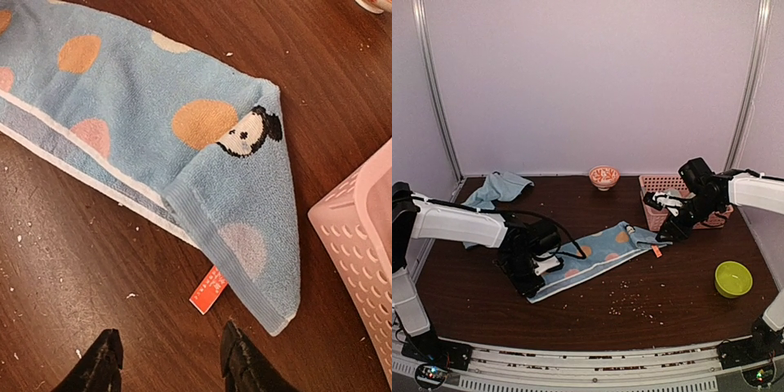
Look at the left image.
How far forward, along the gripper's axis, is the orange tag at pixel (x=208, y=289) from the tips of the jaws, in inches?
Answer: 2.9 inches.
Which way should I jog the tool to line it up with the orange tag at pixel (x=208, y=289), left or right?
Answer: Right.
